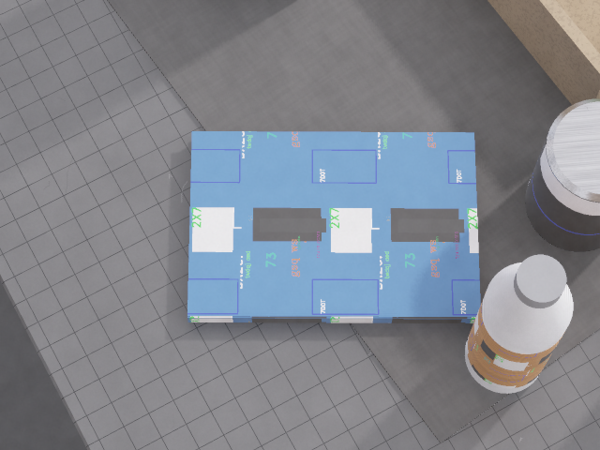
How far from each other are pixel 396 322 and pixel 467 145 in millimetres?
140

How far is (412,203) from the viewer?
1.17 metres

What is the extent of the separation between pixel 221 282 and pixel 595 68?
0.982 feet

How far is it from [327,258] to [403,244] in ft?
0.18

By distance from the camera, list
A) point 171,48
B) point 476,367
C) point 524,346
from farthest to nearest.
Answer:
point 171,48, point 476,367, point 524,346

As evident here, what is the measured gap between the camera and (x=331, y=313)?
1.15 m

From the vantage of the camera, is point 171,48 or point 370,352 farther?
point 171,48

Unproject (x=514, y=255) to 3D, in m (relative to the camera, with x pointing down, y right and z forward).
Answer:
(0.022, 0.153, 1.174)

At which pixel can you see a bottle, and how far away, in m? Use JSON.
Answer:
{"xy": [518, 324], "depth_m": 1.011}

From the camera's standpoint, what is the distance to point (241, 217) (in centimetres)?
116.8

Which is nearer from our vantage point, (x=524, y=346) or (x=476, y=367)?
(x=524, y=346)

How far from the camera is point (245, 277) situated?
1153 mm

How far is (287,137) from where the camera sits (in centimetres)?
118.8

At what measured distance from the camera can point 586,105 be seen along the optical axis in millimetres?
1093

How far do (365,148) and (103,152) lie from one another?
7.50 inches

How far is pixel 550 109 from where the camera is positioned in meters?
1.21

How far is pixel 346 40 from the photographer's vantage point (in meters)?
1.23

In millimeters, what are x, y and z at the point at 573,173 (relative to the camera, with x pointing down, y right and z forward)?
(-33, 179, 1077)
